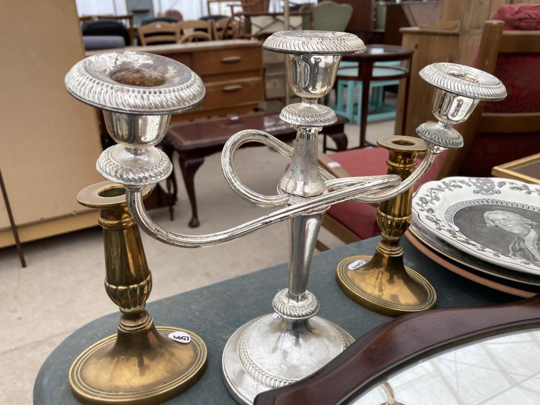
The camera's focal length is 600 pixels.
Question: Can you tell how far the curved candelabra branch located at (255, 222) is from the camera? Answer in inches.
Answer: approx. 17.7 inches

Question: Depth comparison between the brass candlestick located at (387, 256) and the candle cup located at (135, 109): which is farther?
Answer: the brass candlestick

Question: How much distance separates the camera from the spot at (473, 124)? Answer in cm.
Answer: approx. 86.3 centimeters

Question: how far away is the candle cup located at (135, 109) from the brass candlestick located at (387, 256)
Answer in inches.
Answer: approx. 12.6 inches

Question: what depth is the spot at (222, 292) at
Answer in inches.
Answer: approx. 24.6 inches

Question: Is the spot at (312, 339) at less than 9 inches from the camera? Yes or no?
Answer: no

